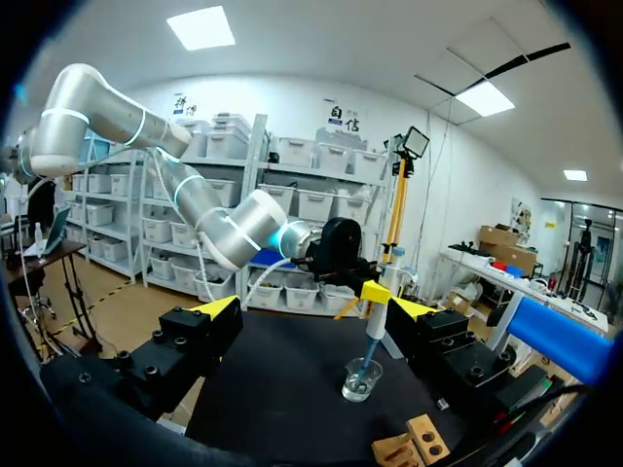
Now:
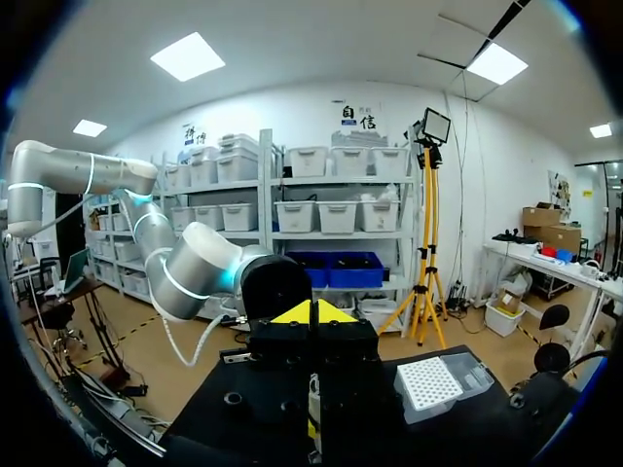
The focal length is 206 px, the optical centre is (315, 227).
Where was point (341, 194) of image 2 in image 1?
[318, 185]
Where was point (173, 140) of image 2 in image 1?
[162, 107]
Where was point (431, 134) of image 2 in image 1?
[410, 149]
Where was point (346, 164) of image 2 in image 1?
[329, 160]
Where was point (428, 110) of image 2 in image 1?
[412, 128]
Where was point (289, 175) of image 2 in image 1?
[275, 161]
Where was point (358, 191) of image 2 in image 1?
[334, 185]
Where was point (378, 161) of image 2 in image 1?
[357, 163]
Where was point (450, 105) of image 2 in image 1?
[431, 124]
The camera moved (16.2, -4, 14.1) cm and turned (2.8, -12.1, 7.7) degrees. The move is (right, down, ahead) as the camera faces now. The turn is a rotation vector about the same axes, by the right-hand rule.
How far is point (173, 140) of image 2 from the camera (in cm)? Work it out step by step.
Match in image 1: (162, 107)
Lens distortion: too large to triangulate
Depth by eye ≈ 215.3 cm
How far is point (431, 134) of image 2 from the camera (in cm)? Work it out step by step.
Match in image 1: (410, 149)
Lens distortion: too large to triangulate
Depth by eye ≈ 116.1 cm
